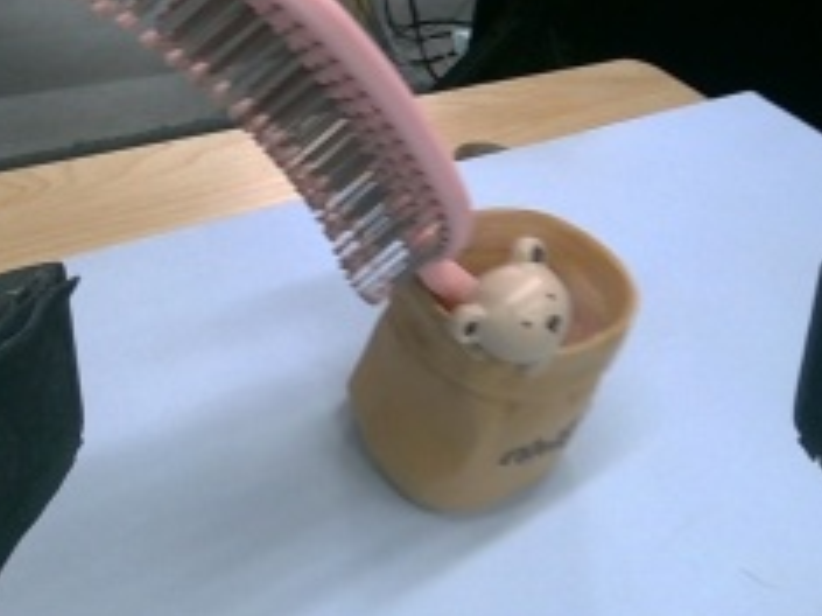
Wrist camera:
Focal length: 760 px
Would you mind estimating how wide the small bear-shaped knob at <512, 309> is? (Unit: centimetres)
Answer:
3 cm
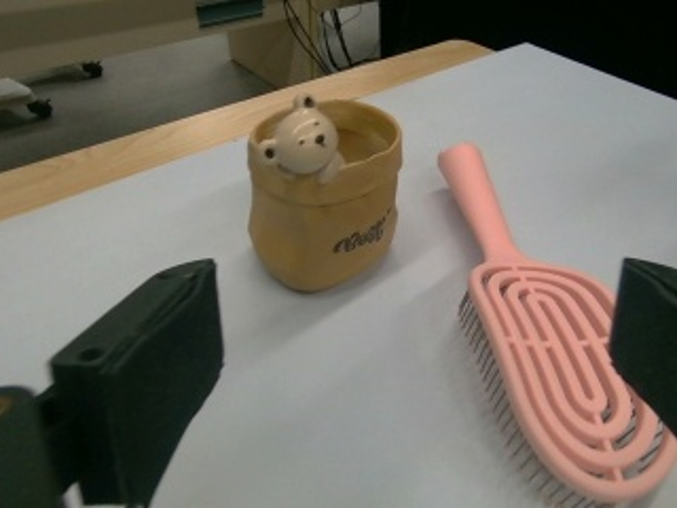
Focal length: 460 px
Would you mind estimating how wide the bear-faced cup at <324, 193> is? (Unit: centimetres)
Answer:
7 cm
